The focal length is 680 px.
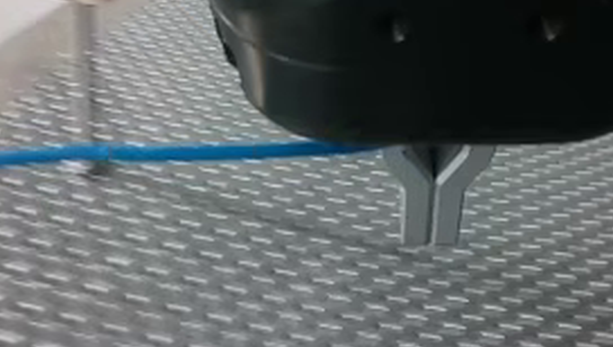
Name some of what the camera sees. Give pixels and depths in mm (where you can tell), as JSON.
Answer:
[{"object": "post", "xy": [84, 34], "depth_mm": 364}, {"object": "blue cable", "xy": [118, 154]}]

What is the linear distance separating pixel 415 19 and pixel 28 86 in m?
0.451

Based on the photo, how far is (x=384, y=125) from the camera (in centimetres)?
9.2

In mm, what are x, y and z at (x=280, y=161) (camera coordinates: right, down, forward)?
(-17, -8, 445)

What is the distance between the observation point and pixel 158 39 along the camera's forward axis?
1.857 feet

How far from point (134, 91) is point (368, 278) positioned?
23.1 cm

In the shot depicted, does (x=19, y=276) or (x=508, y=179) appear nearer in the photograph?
(x=19, y=276)

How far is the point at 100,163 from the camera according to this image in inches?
16.48

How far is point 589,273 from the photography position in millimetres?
384

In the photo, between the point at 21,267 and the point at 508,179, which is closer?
the point at 21,267

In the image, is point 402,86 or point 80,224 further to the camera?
point 80,224

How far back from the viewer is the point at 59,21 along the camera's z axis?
573 mm

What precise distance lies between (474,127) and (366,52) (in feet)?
0.063

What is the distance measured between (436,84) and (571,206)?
1.277 ft

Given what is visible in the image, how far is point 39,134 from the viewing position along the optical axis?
1.433 ft

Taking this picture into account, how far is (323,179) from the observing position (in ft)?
1.416

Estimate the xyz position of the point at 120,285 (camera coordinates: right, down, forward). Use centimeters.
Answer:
(-8.9, 5.4, 34.0)

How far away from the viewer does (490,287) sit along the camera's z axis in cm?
36.5
